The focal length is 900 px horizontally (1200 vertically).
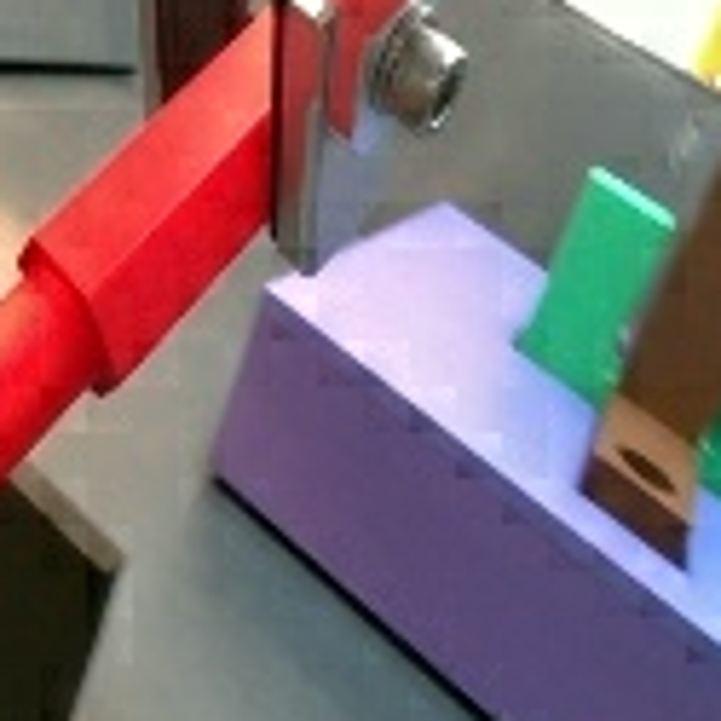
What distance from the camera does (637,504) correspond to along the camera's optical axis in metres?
0.271

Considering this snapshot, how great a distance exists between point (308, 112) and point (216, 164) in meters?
0.015

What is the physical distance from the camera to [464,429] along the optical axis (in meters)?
0.266

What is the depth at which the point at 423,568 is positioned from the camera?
10.55 inches

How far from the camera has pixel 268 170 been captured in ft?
0.443

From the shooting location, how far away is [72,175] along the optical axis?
416 millimetres

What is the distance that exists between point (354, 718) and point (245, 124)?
0.150 m

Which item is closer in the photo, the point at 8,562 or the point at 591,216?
the point at 8,562

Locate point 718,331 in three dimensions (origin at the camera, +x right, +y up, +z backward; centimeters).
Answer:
(11.5, 0.7, -31.5)

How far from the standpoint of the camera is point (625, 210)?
33.3 cm

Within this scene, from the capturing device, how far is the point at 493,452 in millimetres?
263

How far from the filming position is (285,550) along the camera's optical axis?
0.927 ft

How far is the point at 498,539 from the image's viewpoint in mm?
260

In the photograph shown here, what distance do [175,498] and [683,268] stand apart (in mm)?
176

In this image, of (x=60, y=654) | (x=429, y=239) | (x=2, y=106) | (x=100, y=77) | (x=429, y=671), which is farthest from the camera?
(x=100, y=77)

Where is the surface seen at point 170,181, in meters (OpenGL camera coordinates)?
(-0.027, 0.019, -0.124)

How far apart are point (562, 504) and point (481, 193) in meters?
0.316

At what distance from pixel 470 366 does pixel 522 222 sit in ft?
0.853

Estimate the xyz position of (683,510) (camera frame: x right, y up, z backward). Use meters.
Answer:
(0.090, -0.032, -0.273)

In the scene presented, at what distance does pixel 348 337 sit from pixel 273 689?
3.20 inches

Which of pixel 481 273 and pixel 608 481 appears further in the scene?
pixel 481 273

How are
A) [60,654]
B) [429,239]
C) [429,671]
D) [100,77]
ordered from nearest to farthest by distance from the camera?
[60,654]
[429,671]
[429,239]
[100,77]

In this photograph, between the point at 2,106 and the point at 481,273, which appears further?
the point at 2,106
